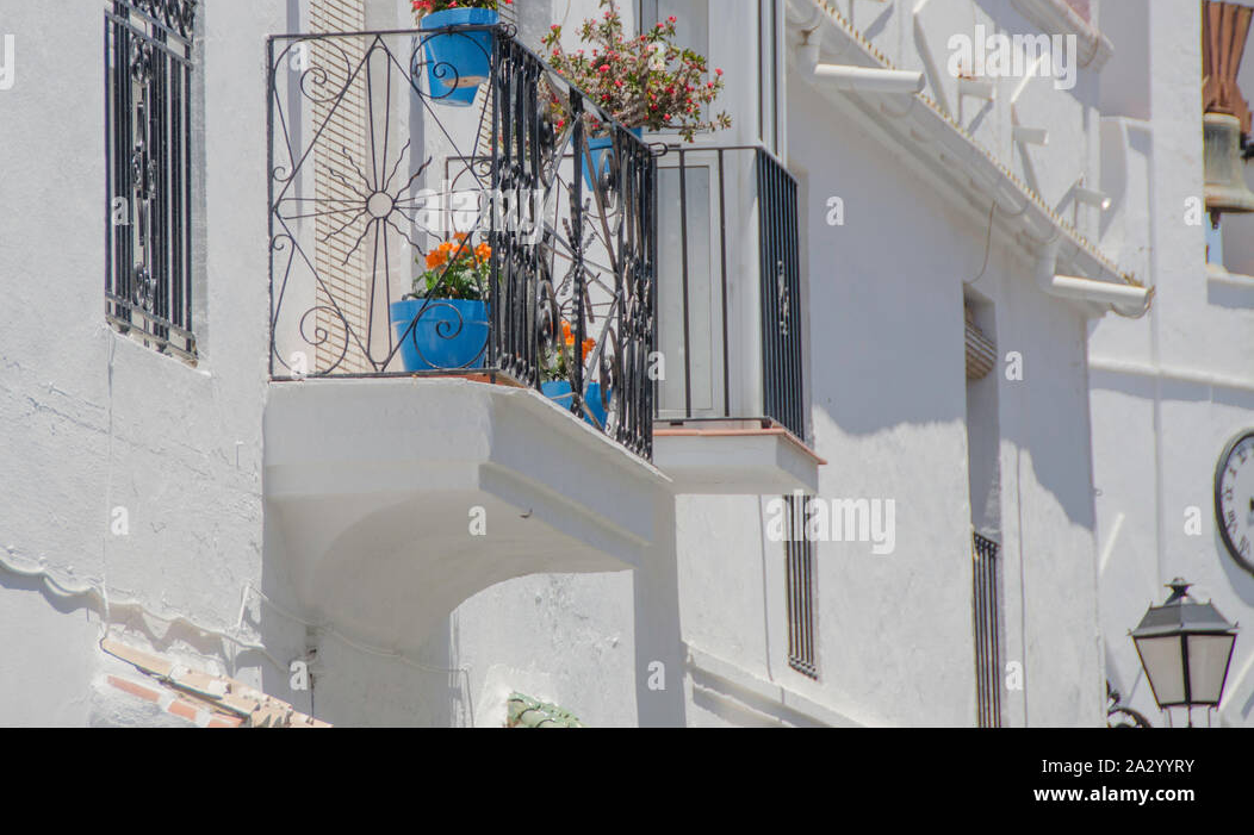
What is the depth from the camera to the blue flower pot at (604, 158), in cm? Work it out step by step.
Edges: (601, 134), (601, 188)
Physical size across the line of sight ≈ 20.6 cm
Apparent size = 188 - 134 = 54 px
Focal length ≈ 2980 px
Depth = focal length * physical size / apparent size = 2980 * 20.6 / 54 = 1136.8 cm
